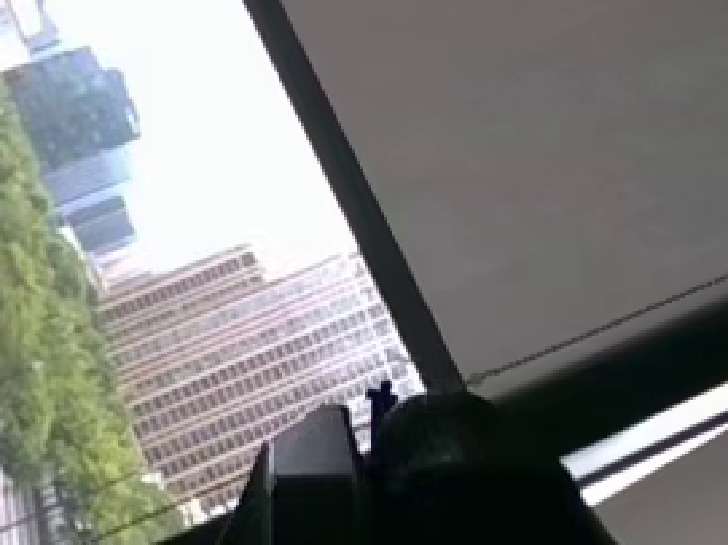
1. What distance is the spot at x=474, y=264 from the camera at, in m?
0.725
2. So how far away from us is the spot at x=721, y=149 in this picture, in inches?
30.9
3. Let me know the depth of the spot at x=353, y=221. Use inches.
28.4
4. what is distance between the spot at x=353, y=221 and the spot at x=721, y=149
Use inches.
10.6
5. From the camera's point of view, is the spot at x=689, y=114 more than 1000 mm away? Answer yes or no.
No
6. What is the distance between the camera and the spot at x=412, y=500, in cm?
7.3
